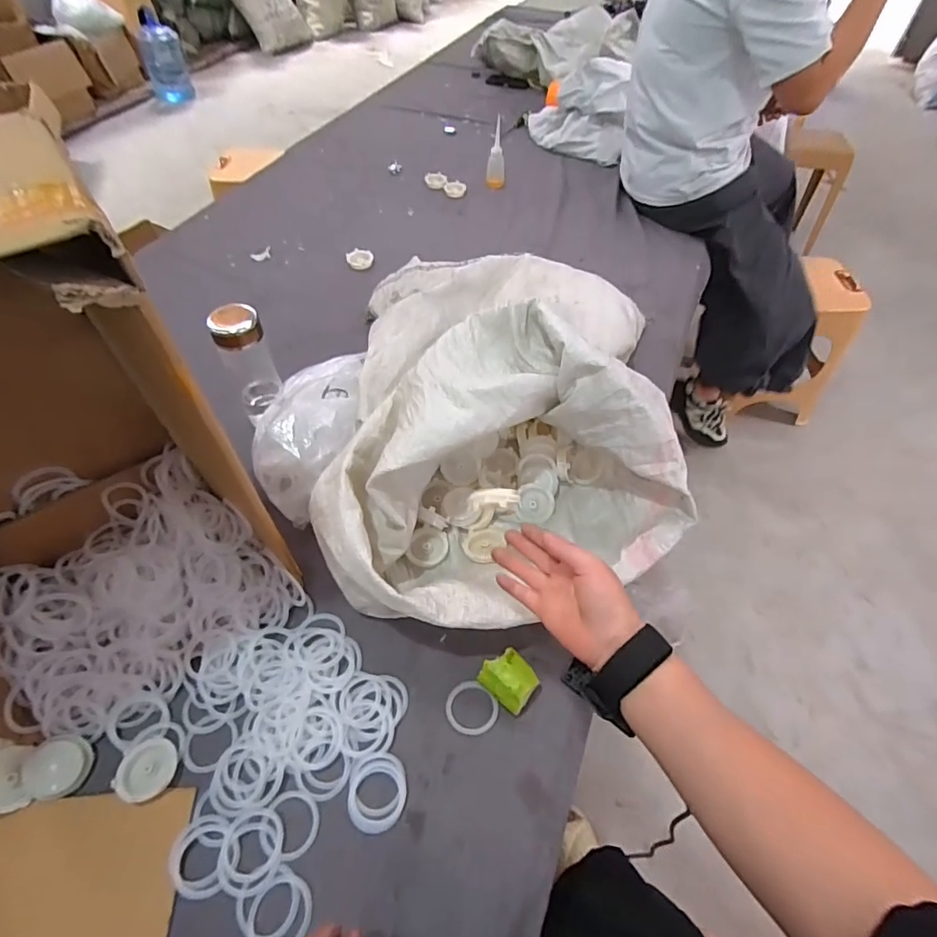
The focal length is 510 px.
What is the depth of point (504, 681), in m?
0.563
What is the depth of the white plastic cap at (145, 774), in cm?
53.2
